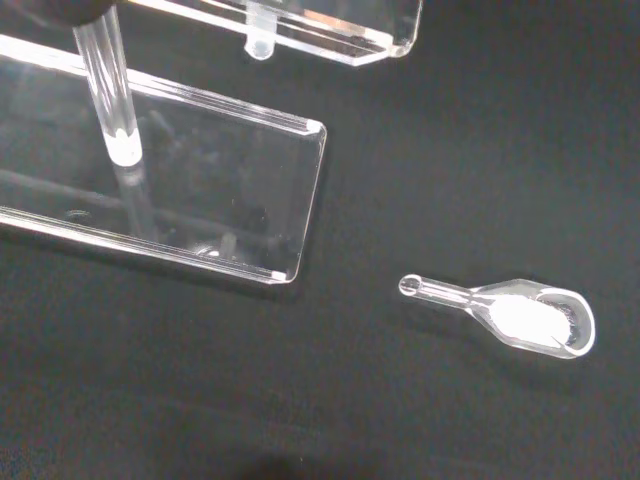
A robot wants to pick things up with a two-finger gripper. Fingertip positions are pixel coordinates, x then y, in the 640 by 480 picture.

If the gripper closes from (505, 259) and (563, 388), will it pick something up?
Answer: Yes

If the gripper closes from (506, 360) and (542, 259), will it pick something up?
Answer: Yes

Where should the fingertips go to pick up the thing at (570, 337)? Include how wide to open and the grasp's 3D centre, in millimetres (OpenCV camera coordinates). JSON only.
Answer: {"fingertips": [[514, 350], [534, 269]], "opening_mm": 49, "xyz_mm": [110, 37, 334]}

